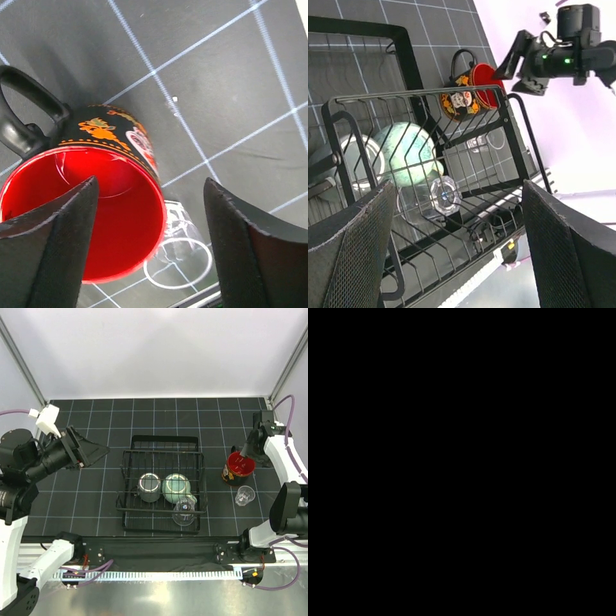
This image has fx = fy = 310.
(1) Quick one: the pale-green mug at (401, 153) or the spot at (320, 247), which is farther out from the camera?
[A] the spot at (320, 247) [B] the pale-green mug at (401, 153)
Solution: [B]
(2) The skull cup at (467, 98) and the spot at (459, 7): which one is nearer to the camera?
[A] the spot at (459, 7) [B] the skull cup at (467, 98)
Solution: [B]
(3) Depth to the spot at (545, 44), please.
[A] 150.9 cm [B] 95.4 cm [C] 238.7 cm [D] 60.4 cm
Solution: [D]
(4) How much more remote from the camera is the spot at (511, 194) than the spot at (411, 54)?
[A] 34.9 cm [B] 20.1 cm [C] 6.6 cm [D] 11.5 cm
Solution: [B]
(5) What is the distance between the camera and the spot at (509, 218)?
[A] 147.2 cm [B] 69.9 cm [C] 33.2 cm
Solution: [B]
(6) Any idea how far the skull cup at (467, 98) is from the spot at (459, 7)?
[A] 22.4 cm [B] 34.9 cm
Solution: [B]
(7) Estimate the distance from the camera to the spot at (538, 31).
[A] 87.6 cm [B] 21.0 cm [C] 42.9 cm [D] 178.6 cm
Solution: [A]
